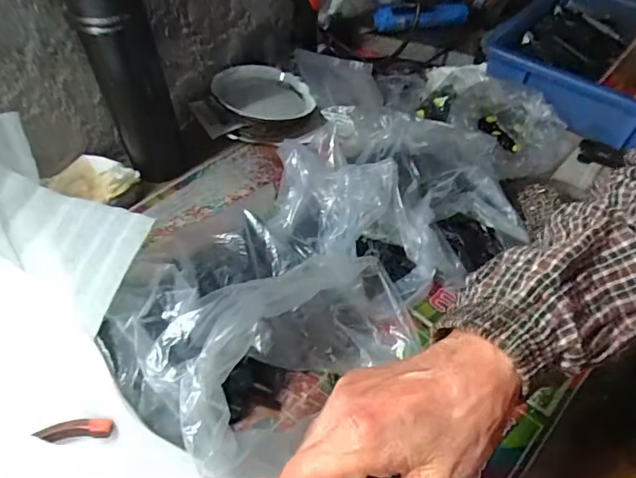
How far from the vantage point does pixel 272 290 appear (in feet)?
1.171

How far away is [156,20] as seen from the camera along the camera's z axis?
1.787 feet

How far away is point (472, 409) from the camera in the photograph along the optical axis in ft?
0.667

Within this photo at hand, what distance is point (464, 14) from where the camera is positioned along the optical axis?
76.5 centimetres

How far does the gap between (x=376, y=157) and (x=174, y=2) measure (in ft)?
1.049

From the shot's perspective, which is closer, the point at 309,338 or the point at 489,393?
the point at 489,393

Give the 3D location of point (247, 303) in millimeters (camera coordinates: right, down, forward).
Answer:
(-54, 49, 345)

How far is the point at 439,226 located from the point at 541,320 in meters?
0.265

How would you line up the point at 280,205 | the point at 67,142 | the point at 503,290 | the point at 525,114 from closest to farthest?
the point at 503,290
the point at 280,205
the point at 67,142
the point at 525,114

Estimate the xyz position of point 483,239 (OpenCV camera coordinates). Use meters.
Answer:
(0.179, 0.001, 0.488)

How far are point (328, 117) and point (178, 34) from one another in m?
0.218

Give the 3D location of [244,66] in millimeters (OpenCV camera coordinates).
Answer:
(-107, -251, 659)

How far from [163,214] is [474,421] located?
1.388 ft

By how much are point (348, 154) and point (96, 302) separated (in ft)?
1.063

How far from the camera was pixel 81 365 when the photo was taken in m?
0.365

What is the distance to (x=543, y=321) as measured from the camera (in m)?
0.222

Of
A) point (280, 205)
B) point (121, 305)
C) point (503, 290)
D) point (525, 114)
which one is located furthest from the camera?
point (525, 114)

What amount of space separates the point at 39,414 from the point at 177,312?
0.453ft

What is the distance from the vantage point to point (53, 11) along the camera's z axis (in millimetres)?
449

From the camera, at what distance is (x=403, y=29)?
2.406 ft

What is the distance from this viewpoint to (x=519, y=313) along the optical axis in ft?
0.744

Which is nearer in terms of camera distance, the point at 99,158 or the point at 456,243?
the point at 456,243

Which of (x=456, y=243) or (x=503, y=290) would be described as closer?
(x=503, y=290)
